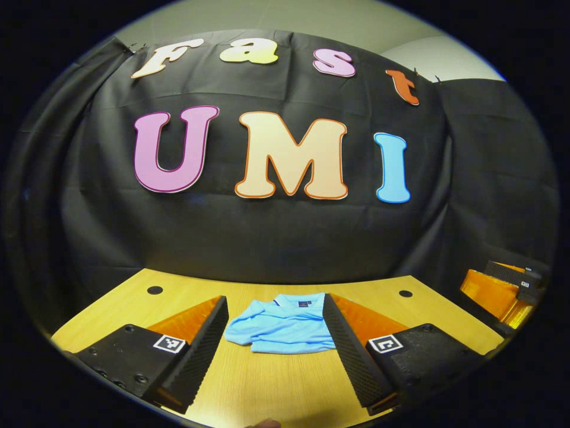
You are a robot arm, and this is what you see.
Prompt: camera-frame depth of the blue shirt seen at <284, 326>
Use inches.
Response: 14.0

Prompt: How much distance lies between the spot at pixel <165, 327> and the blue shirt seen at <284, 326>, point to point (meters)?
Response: 0.360

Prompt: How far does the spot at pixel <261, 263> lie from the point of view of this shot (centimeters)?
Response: 56.7

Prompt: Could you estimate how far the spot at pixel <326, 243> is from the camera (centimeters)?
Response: 57.2

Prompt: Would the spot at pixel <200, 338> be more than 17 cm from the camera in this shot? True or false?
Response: False

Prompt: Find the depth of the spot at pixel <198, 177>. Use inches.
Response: 19.6

